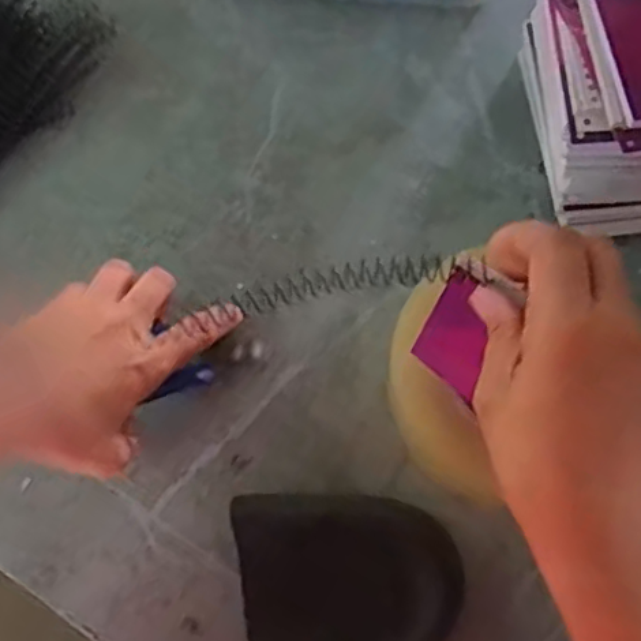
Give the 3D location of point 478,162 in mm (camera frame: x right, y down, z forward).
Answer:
(97, -97, 479)

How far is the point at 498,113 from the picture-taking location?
49.1cm

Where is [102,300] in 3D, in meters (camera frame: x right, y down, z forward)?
(-0.109, -0.010, 0.396)

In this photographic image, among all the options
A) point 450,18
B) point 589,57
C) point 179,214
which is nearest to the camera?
point 589,57

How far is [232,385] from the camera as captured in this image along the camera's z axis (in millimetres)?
437

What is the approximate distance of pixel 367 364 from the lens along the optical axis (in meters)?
0.436

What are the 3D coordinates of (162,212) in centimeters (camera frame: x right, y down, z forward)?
(-9.5, -6.5, 47.6)

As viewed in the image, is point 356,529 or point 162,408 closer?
point 356,529

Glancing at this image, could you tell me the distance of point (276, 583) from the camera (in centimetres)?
37.8

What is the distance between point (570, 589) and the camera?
252mm

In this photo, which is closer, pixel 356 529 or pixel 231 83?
pixel 356 529

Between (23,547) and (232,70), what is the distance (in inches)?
12.37

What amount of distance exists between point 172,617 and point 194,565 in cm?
2.7

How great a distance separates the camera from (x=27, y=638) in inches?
47.67

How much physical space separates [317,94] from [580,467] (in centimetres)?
33.1

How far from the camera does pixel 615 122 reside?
35.8cm

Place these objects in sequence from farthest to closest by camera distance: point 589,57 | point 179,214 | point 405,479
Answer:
point 179,214, point 405,479, point 589,57

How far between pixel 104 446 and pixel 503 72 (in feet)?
1.109

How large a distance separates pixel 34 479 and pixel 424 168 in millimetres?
288

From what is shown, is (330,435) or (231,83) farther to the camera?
(231,83)

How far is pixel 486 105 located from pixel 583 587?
0.331 metres

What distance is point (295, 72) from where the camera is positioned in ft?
1.674

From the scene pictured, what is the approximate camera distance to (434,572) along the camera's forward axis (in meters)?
0.380
